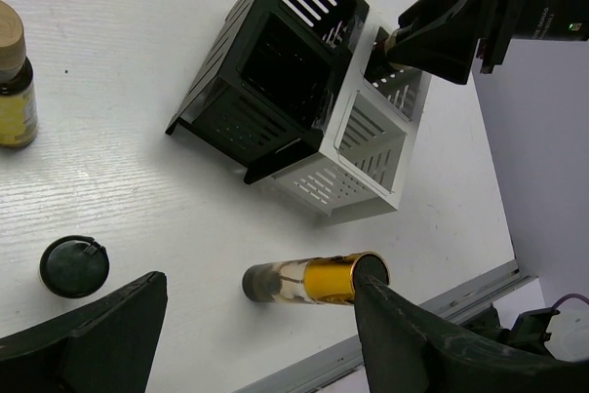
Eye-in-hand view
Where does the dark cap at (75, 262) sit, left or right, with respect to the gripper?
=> Hmm, left.
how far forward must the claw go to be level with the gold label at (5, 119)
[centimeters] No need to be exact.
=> 15 cm more.
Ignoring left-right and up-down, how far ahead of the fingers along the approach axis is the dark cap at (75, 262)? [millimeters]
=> 61 mm in the pointing direction.
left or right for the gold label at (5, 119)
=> Pretty sure it's left.
